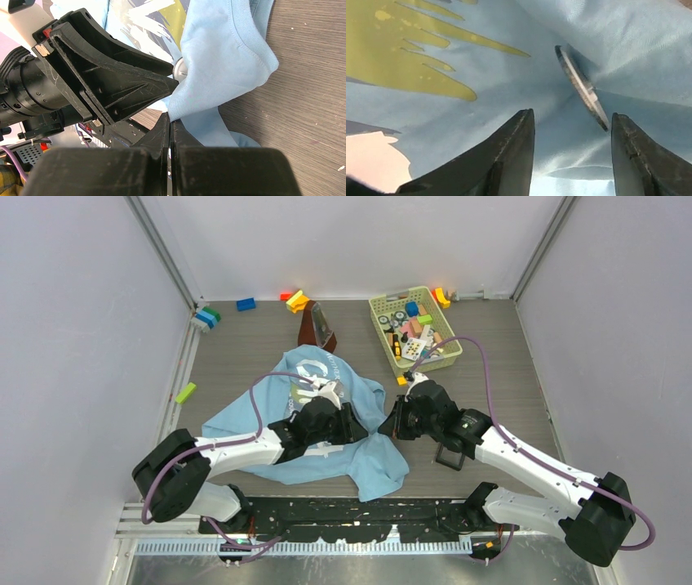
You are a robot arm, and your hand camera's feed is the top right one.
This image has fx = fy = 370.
### Of the blue shirt near (660, 40) and the point at (446, 171), which has the smaller depth?
point at (446, 171)

### Of the point at (570, 49) and the point at (673, 14), which sits deeper in the scene?
point at (570, 49)

### What distance separates the blue shirt near (660, 40) from the point at (673, 14), in millimetres?
10

### Hey, which is nearer the camera, the point at (551, 137) or the brooch near (583, 88)?
brooch near (583, 88)

### What's the distance to the point at (676, 136) from the camera position, in millimetres?
140

